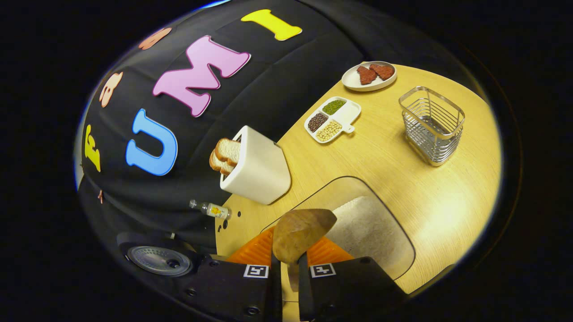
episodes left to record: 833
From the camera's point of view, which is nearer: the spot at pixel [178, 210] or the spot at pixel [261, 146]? Should be the spot at pixel [261, 146].
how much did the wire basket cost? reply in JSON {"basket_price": null, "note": "can't tell from the photo"}
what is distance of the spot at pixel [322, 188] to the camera Looks like 32.0cm.
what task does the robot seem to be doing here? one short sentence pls The gripper seems to be holding a brown food item, perhaps bread, over a table set with food.
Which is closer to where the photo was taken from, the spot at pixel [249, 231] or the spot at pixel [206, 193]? The spot at pixel [249, 231] is closer to the camera.
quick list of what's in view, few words bread slices in white holder, metal basket, divided dish, oval plate, tray, small bottle, colored letters
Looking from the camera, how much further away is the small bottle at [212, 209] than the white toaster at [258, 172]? The small bottle at [212, 209] sits 19.9cm further back.
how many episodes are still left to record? 833 episodes
